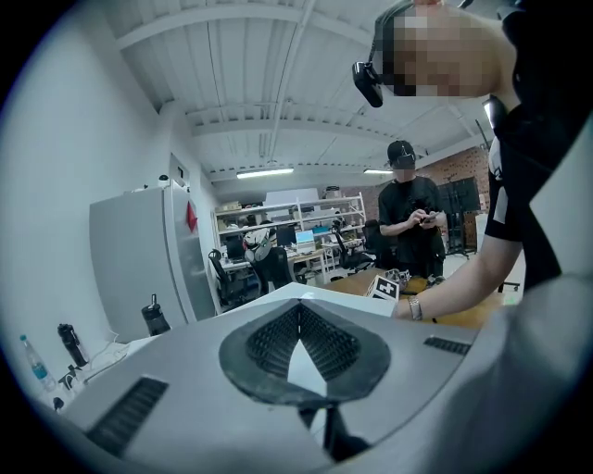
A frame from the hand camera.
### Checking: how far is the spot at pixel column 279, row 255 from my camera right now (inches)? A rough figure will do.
The spot at pixel column 279, row 255 is at a depth of 57 in.

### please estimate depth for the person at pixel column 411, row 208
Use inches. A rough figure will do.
The distance between the lens and the person at pixel column 411, row 208 is 31 in.

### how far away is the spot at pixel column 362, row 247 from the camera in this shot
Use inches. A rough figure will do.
The spot at pixel column 362, row 247 has a depth from the camera of 132 in.

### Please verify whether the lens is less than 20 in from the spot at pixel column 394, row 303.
Yes.

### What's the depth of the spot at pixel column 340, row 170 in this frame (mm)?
The distance from the camera to the spot at pixel column 340, row 170 is 3783 mm.

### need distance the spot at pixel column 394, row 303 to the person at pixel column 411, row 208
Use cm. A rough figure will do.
The 3D distance between the spot at pixel column 394, row 303 and the person at pixel column 411, row 208 comes to 86 cm.

